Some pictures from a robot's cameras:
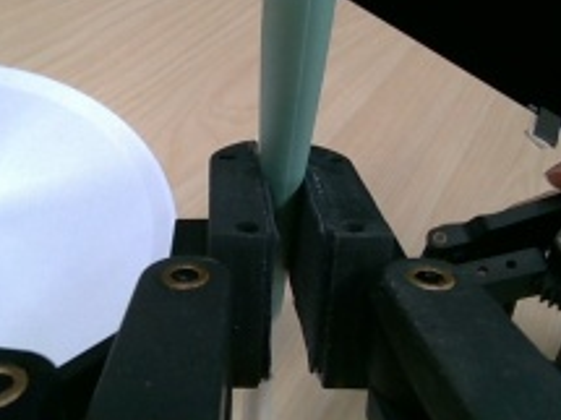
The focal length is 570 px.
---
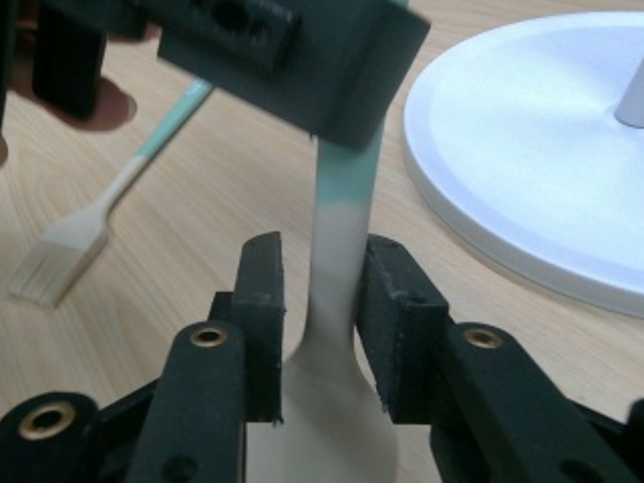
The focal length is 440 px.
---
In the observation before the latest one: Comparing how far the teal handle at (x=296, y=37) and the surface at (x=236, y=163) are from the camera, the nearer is the teal handle at (x=296, y=37).
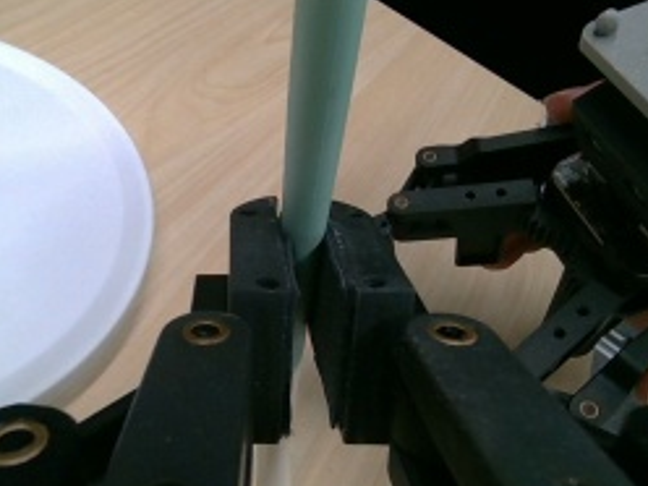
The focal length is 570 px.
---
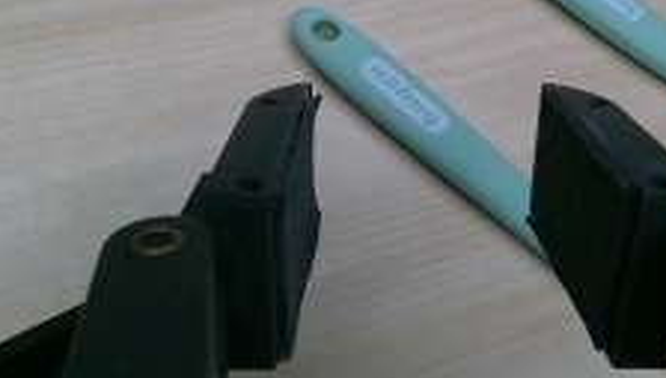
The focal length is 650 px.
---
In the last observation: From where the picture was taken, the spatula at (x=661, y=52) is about 6.6 in away.
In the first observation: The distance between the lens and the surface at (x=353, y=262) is 3.3 in.
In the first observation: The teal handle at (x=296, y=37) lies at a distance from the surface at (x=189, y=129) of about 10.9 in.
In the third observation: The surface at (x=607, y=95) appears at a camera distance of 6.8 in.
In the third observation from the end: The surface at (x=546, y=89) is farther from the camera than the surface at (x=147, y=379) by 2.9 in.
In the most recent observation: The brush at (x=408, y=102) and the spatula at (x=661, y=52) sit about 3.0 in from each other.
